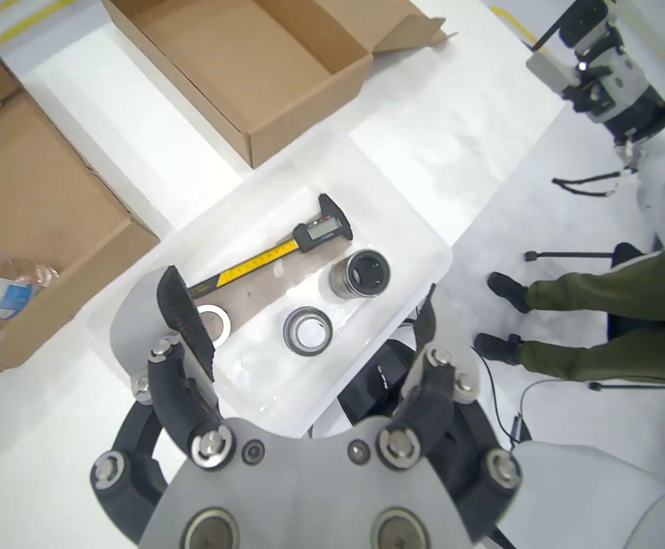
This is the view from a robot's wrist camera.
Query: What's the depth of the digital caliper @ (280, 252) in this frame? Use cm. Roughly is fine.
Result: 31 centimetres
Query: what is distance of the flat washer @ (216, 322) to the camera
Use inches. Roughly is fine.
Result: 11 inches
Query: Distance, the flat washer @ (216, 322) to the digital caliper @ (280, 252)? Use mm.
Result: 111 millimetres
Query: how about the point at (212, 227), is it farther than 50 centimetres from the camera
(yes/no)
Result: no
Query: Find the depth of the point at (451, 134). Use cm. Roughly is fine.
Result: 40 centimetres
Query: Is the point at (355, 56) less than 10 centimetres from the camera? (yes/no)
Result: no
